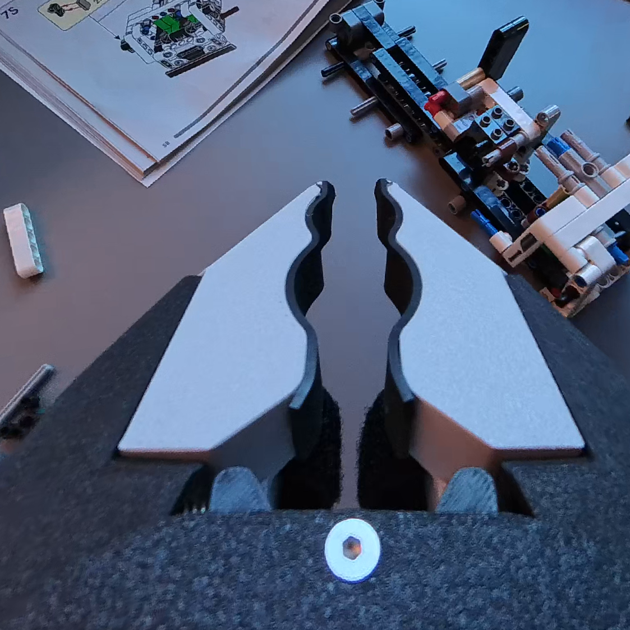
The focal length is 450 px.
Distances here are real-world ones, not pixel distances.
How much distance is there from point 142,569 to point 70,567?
0.035 ft

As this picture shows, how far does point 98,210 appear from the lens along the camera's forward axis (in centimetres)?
23.8

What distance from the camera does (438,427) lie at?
71mm

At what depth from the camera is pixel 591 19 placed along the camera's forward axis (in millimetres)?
257

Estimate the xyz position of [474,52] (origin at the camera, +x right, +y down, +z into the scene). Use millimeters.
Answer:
(102, -169, 254)

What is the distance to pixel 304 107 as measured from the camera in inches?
9.79

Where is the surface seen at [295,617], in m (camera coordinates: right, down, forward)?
(-0.001, 0.029, 0.051)

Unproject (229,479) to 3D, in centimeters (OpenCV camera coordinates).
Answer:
(-1.1, 2.0, 6.6)

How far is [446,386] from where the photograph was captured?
0.243ft

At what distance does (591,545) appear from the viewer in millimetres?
53

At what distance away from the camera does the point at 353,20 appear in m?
0.23

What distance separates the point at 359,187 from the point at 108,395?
18.8cm

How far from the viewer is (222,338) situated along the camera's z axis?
8.5 cm

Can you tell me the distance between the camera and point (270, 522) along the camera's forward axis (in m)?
0.06
